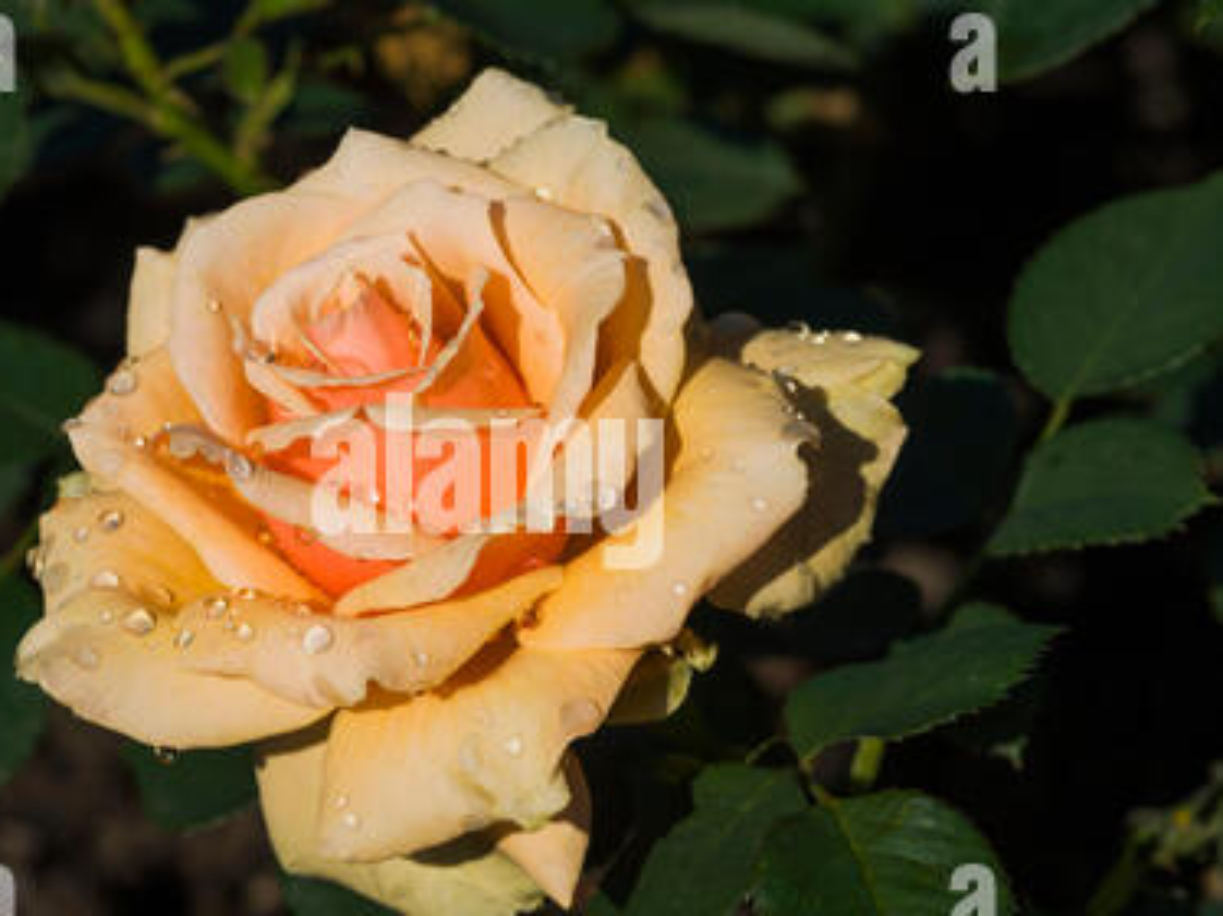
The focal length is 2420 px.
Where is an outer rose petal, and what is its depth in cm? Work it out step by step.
Pixel: (354, 642)
Endpoints: (188, 662), (557, 583)
Apparent span = √((557 - 188)² + (662 - 583)²) = 377 px
True span ≈ 3.7 cm
Depth = focal length × true span / apparent span = 2420 × 3.7 / 377 = 23.8 cm
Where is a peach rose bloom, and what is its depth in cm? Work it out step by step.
Pixel: (436, 606)
Endpoints: (135, 737), (685, 292)
Apparent span = √((685 - 135)² + (737 - 292)²) = 707 px
True span ≈ 7.2 cm
Depth = focal length × true span / apparent span = 2420 × 7.2 / 707 = 24.6 cm
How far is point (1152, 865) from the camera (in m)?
0.34
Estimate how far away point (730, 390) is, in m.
0.25
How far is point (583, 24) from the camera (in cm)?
37.5
